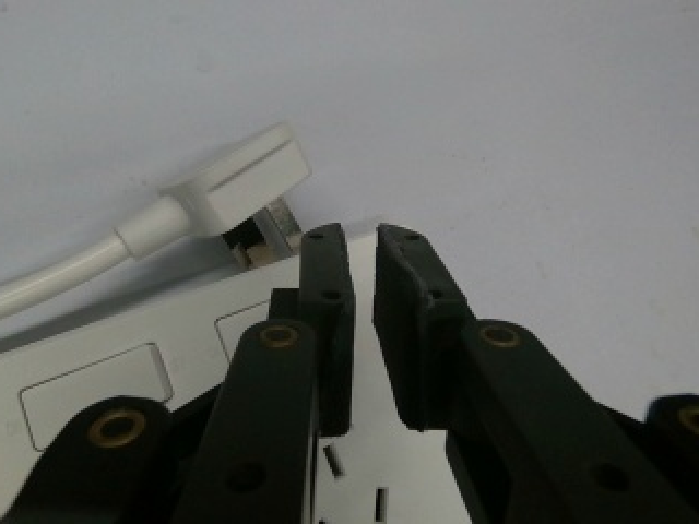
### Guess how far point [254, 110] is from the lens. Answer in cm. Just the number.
16.1

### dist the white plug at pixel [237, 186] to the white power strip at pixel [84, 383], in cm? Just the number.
5.7

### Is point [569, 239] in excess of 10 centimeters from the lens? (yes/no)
yes

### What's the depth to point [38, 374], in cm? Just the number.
10.0

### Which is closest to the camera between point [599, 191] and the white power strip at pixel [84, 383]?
white power strip at pixel [84, 383]

